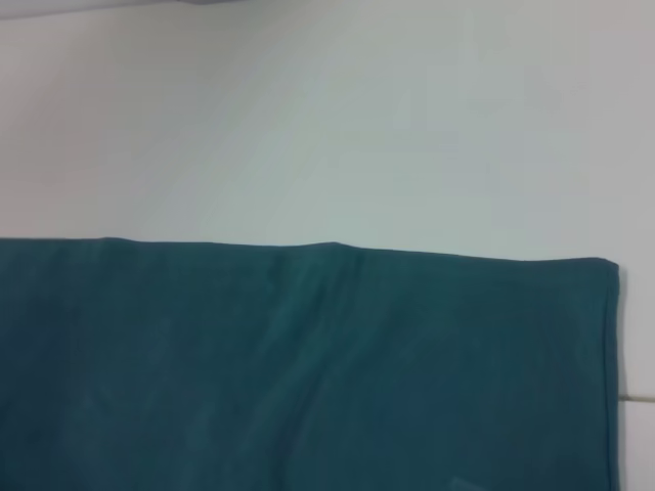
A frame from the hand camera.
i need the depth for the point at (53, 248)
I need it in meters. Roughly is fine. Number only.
0.49

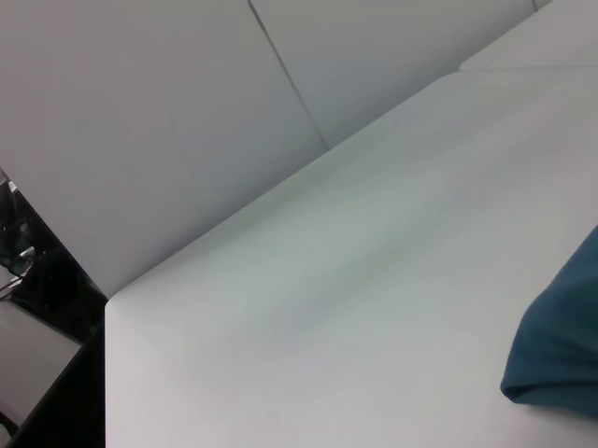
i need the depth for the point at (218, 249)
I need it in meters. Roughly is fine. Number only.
0.74

